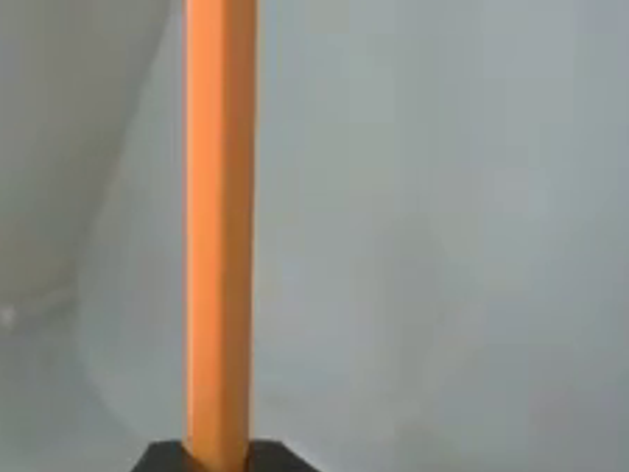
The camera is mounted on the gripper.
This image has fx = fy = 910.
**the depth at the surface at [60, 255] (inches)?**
7.7 inches

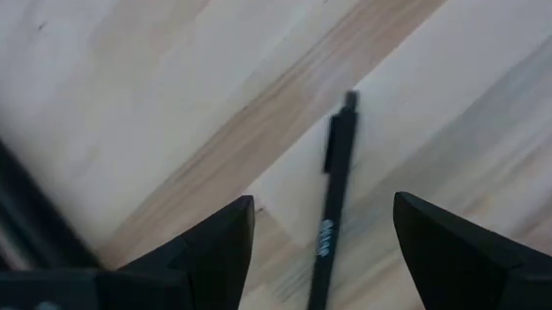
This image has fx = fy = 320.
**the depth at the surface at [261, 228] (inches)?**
7.0 inches

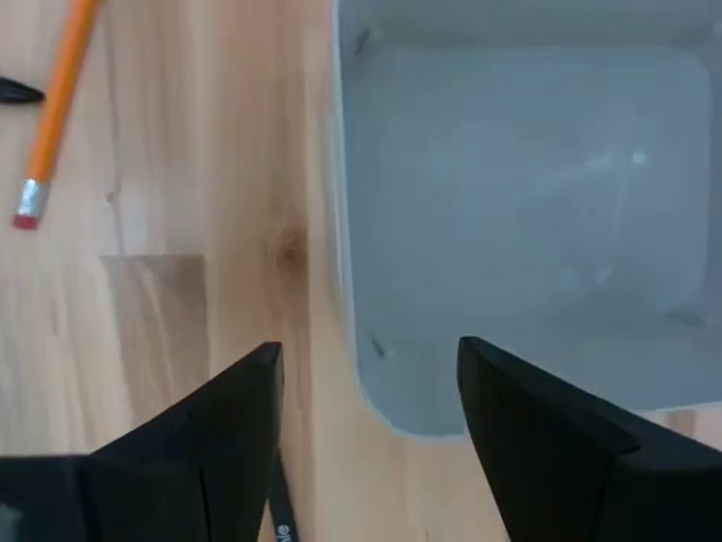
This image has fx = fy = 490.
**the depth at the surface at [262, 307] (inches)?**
8.2 inches

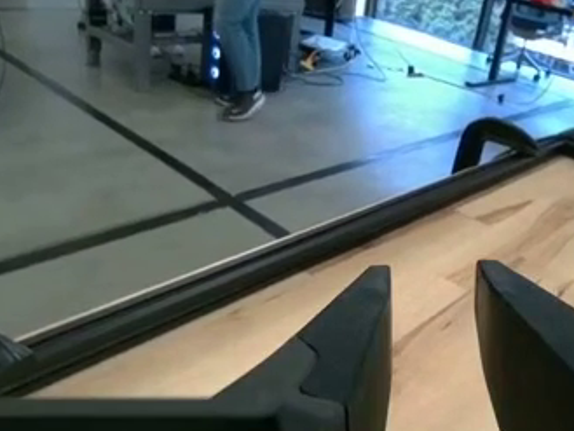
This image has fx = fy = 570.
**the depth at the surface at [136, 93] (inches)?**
140.6 inches

